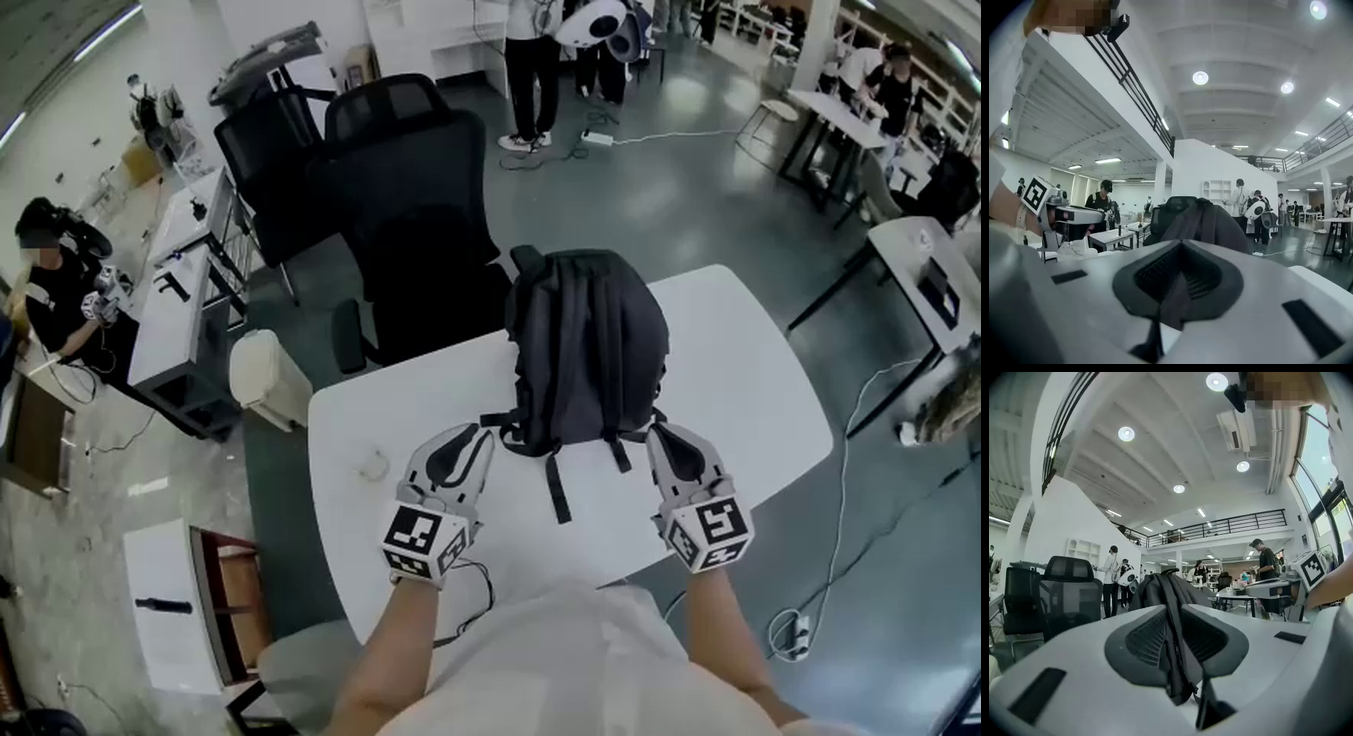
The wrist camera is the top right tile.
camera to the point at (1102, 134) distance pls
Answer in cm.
Around 213.4 cm
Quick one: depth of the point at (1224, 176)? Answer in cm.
Around 311.5 cm
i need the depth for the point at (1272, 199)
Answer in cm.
Around 256.9 cm
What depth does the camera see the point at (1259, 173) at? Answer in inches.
Around 110.7 in
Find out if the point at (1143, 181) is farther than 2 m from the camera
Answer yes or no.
Yes
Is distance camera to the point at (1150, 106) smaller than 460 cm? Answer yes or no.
Yes
